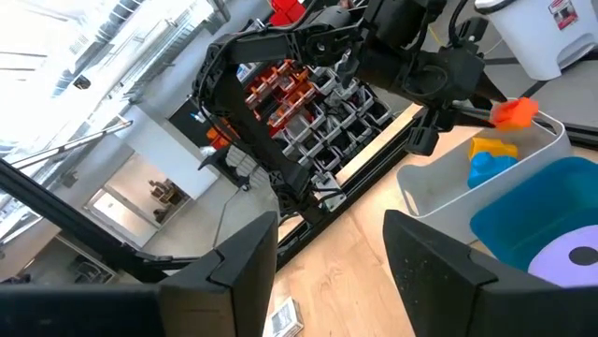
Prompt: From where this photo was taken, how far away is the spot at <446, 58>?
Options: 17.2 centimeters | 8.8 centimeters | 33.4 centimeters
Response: 33.4 centimeters

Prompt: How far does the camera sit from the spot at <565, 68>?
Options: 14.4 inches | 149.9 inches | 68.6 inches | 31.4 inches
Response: 68.6 inches

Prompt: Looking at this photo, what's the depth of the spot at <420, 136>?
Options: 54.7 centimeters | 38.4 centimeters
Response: 38.4 centimeters

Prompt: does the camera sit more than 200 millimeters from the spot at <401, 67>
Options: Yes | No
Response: Yes

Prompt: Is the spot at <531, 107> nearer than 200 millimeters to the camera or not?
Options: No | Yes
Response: No

